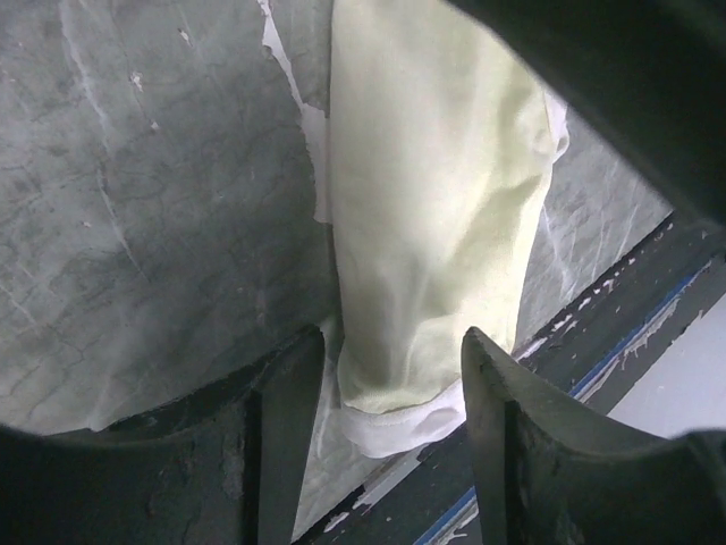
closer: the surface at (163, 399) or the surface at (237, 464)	The surface at (237, 464)
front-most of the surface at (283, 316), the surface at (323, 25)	The surface at (323, 25)
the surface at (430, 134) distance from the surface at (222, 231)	6 centimeters
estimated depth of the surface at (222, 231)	13 centimeters
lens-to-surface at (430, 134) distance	13 centimeters
